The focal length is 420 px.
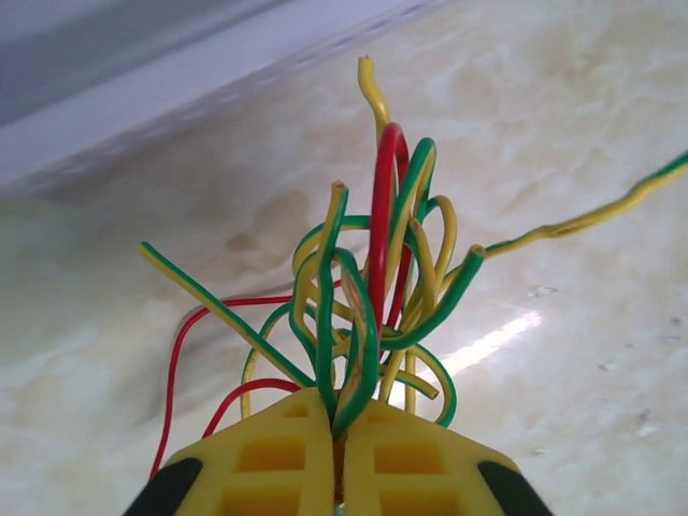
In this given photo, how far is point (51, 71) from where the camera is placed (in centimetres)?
15.8

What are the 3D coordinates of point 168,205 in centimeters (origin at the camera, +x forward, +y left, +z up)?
(17.2, 6.9, 2.3)

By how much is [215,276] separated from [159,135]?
0.197 ft

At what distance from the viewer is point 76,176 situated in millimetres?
165

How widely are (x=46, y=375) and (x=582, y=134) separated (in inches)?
10.19

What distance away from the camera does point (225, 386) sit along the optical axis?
182mm

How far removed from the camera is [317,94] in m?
0.18

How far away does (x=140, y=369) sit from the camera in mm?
176

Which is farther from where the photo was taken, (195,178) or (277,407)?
(195,178)

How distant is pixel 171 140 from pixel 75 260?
0.06 meters

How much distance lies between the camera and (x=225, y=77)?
95mm

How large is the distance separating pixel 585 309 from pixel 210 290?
0.18m

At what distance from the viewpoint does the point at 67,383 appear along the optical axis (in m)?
0.17

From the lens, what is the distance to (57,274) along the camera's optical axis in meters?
0.17

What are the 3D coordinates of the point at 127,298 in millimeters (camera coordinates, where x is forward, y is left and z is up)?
(173, 86, -15)

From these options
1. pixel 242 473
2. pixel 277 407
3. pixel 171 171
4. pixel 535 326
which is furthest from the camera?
pixel 535 326

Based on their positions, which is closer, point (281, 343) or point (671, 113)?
point (281, 343)
